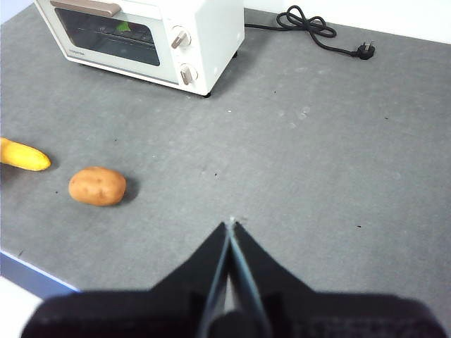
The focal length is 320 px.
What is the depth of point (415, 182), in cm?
53.5
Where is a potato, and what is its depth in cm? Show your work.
Pixel: (96, 186)
Edge pixels: (70, 180), (124, 191)
Size in the image = √((124 − 70)² + (191 − 180)²) = 55 px
True size ≈ 8.8 cm
Distance = focal length × true size ÷ size in the image = 320 × 8.8 ÷ 55 = 51.2 cm
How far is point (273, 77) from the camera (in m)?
0.707
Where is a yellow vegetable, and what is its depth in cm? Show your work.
Pixel: (19, 155)
Edge pixels: (19, 167), (27, 146)
Size in the image = √((27 − 19)² + (167 − 146)²) = 22 px
True size ≈ 4.0 cm
Distance = focal length × true size ÷ size in the image = 320 × 4.0 ÷ 22 = 58.2 cm
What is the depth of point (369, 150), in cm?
57.9
